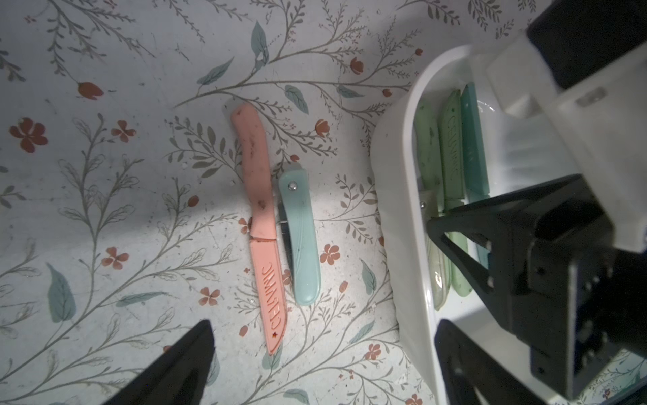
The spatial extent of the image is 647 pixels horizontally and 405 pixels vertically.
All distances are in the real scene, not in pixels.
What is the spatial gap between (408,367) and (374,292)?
82 mm

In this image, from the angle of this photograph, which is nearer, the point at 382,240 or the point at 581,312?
the point at 581,312

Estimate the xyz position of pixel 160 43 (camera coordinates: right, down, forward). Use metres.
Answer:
(-0.102, -0.093, 0.142)

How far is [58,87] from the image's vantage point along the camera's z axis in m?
0.131

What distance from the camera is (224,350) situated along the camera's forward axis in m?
0.167

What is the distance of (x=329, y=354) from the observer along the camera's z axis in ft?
0.624

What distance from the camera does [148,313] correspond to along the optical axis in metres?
0.152

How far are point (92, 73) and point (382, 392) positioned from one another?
31.2 cm

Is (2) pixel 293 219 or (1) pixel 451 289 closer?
(2) pixel 293 219

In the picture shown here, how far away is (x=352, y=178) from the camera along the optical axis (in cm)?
18.3

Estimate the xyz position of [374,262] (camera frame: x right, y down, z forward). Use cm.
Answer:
(4.4, 4.8, 19.4)

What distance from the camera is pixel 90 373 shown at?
5.78 inches

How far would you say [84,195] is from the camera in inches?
5.44

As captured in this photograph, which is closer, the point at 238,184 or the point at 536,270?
the point at 536,270

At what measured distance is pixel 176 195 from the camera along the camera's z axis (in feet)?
0.495

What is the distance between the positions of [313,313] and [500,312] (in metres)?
0.124

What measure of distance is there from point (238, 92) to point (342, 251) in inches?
5.31
